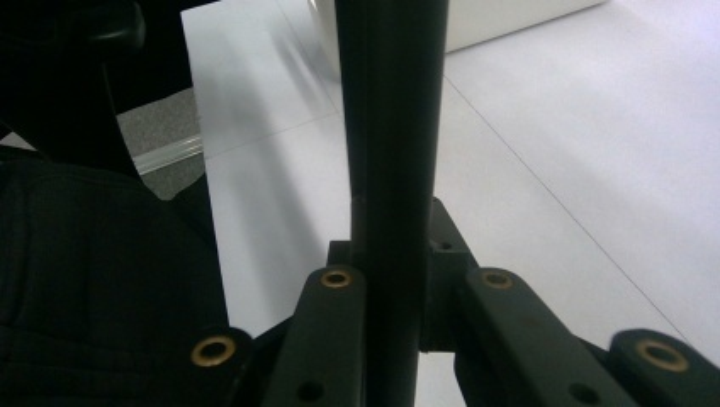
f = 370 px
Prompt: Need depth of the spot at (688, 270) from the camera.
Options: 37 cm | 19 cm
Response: 19 cm

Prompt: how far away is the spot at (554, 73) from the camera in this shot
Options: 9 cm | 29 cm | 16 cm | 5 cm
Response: 29 cm

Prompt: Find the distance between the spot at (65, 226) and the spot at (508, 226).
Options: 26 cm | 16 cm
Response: 26 cm

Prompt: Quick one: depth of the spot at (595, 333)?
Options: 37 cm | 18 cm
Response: 18 cm

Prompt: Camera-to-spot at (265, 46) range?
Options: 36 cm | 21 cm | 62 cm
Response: 36 cm

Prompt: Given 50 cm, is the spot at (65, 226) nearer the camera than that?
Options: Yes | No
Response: Yes

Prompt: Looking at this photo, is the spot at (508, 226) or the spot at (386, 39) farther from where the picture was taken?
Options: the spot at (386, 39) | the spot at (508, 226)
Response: the spot at (508, 226)

